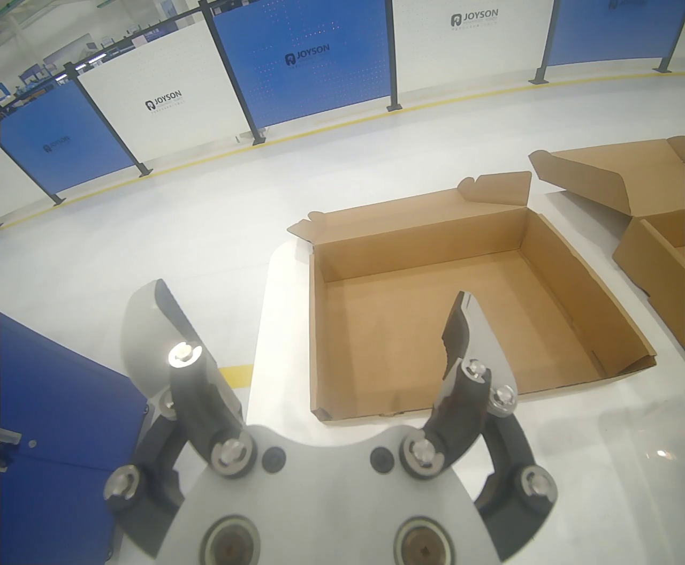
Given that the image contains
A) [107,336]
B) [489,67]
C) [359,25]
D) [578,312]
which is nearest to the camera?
[578,312]

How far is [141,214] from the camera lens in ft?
7.888

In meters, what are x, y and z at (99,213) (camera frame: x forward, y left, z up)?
(2.652, 2.542, 0.741)

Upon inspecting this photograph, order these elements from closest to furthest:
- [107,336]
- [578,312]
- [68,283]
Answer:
[578,312]
[107,336]
[68,283]

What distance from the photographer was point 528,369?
0.274 meters

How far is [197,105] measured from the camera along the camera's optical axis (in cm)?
257.7

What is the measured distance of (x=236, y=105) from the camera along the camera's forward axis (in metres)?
2.612

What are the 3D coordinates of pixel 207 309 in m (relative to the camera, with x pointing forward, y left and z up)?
(1.478, 0.728, -0.162)

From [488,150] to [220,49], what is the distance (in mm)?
2509

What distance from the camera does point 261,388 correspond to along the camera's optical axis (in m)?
0.321

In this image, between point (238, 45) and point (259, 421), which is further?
point (238, 45)

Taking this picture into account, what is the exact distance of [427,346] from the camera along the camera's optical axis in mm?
316

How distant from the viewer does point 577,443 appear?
22.5 cm

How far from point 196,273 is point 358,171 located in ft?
4.740

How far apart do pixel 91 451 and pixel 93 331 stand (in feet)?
3.168

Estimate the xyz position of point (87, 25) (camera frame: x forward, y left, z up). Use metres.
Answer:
(2.077, 2.363, 2.467)

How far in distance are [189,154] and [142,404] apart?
300.2 cm

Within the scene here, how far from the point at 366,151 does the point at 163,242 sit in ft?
6.117

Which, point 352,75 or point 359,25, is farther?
point 352,75

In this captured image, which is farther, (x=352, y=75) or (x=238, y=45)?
(x=352, y=75)

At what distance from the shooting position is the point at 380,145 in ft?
7.387

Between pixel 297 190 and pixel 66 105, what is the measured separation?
9.005 ft

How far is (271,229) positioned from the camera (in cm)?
181.9
